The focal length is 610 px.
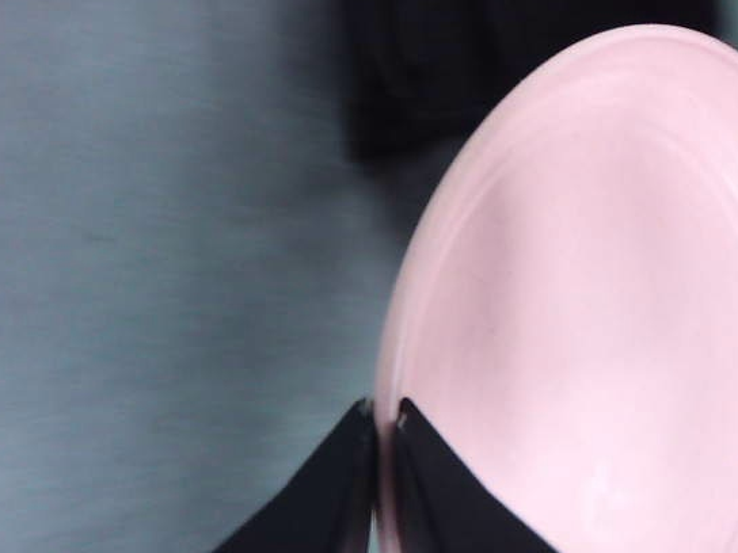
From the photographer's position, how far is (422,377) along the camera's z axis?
0.445 feet

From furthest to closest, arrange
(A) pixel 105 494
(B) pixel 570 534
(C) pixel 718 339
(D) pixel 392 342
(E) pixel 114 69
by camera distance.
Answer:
1. (E) pixel 114 69
2. (A) pixel 105 494
3. (C) pixel 718 339
4. (B) pixel 570 534
5. (D) pixel 392 342

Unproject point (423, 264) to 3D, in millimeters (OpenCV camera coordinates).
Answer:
(12, -3, 134)

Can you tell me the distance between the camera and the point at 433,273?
0.459ft

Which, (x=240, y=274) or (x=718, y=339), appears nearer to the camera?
(x=718, y=339)

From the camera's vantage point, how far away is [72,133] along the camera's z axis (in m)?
0.344

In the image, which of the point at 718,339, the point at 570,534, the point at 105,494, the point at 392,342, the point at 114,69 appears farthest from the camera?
the point at 114,69

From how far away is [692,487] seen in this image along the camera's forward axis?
188 millimetres

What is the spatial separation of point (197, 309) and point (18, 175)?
0.122m

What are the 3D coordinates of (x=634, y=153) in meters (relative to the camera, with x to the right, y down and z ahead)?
(0.073, -0.034, 0.168)

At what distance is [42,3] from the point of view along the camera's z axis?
1.150 feet

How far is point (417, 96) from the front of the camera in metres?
0.338

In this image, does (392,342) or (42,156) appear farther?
(42,156)

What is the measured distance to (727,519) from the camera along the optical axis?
0.196 meters

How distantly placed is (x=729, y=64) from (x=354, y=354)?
8.78 inches

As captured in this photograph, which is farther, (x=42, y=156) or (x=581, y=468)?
(x=42, y=156)

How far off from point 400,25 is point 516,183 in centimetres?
22.6

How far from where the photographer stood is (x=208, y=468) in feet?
1.078

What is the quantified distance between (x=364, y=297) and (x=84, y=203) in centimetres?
16.1

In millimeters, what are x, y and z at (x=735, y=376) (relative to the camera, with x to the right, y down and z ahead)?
(127, 34, 211)

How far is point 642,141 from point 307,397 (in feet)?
0.732

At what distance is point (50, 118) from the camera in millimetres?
345

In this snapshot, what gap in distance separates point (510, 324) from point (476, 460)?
0.112ft
